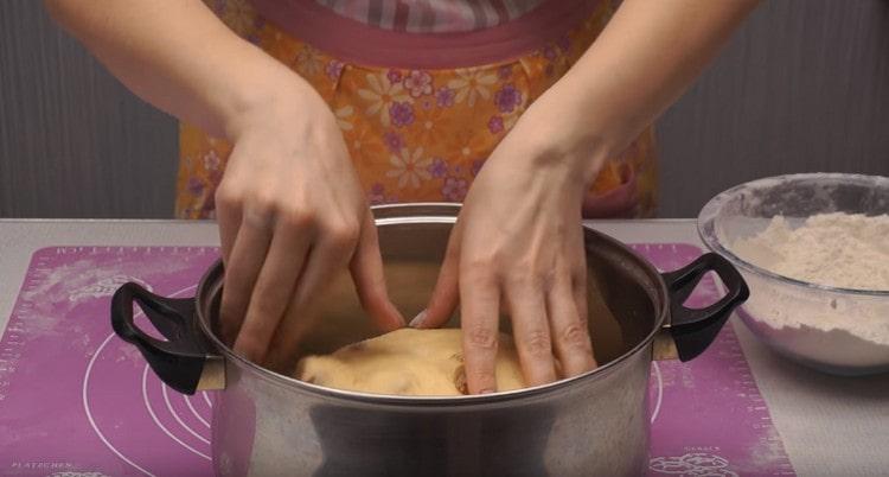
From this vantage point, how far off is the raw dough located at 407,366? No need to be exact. ~100 centimeters
